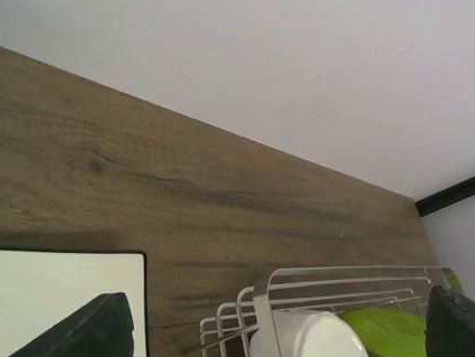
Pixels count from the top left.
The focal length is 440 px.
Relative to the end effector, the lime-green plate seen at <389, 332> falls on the right.
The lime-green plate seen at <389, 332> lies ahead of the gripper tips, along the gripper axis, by 26.2 cm.
